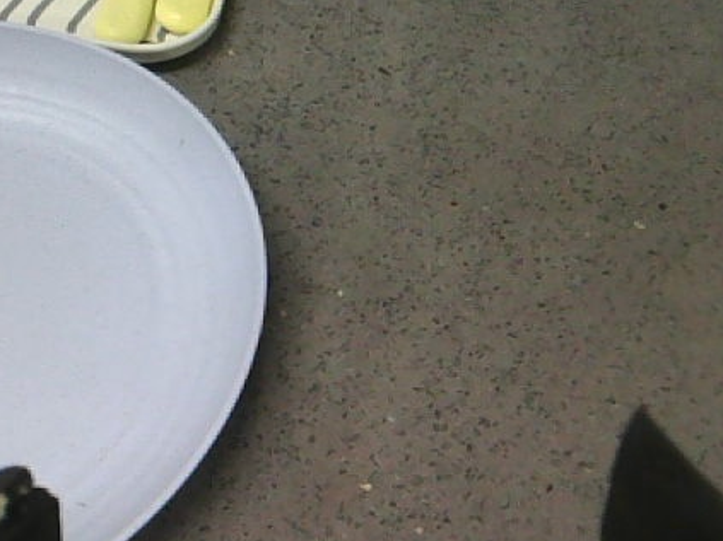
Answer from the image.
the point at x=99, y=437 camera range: 10.0 inches
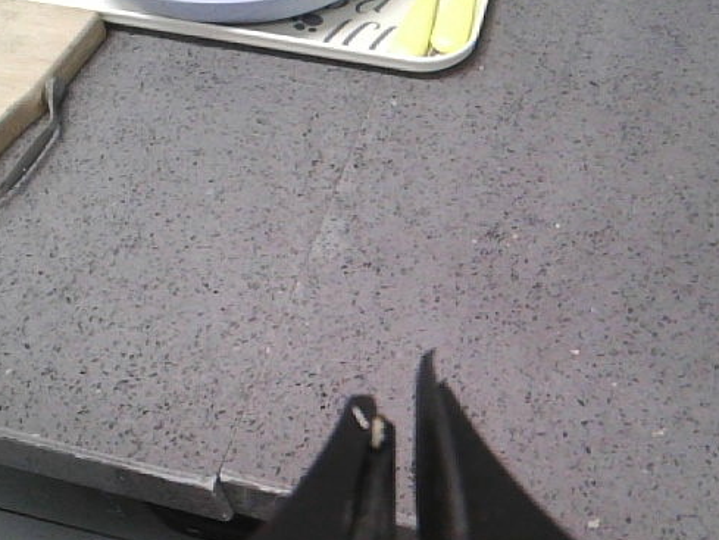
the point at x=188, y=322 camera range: 12.8 inches
